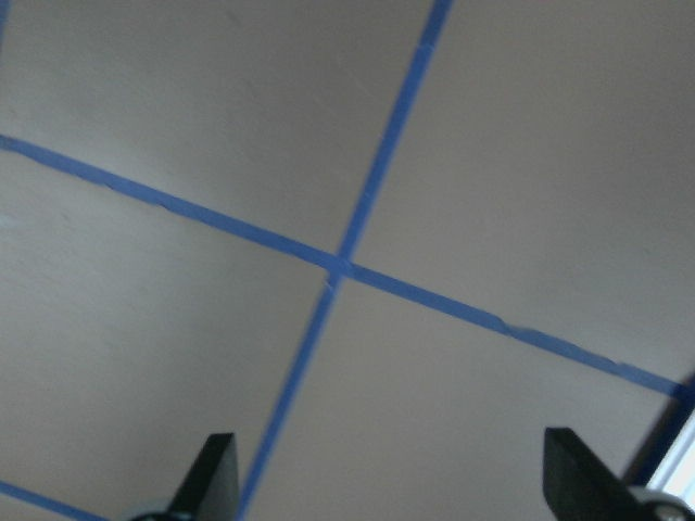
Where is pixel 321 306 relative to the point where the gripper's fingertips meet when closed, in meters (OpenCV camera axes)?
(-0.029, -0.028, 0.162)

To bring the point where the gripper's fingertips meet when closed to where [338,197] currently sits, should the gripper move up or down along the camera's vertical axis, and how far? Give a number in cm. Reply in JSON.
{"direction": "up", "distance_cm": 9.6}

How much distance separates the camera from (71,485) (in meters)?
0.359

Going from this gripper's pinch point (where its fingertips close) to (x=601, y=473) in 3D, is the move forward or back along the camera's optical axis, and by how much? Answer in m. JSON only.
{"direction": "back", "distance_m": 0.043}

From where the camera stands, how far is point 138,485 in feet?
1.169

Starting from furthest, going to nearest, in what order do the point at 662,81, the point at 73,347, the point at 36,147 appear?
the point at 73,347 → the point at 36,147 → the point at 662,81

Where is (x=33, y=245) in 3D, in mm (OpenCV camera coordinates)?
(-202, -9, 322)

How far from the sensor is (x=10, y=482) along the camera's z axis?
360mm

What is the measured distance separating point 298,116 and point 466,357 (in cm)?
18.3

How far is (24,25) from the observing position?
11.54 inches

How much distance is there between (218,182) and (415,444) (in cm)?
21.4

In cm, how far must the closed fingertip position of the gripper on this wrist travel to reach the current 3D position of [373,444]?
19.3

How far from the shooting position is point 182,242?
1.039 feet

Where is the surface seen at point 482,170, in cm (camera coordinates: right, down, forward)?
(7.9, -5.3, 30.0)

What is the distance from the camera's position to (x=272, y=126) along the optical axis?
0.299 metres

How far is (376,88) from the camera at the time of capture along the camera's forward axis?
29.2 centimetres

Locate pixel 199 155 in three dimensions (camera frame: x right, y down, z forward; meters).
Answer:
(-0.091, -0.063, 0.305)

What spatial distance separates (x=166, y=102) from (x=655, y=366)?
0.344m

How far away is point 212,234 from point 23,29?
0.529 ft

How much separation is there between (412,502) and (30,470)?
0.889 feet

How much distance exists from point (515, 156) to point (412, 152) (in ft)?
0.199

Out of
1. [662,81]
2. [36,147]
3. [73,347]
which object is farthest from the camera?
[73,347]

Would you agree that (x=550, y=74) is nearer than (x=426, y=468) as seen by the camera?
Yes

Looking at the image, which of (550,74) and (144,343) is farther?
(144,343)

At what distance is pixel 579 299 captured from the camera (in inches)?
12.37

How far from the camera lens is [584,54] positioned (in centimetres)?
28.4

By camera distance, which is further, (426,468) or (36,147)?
(426,468)
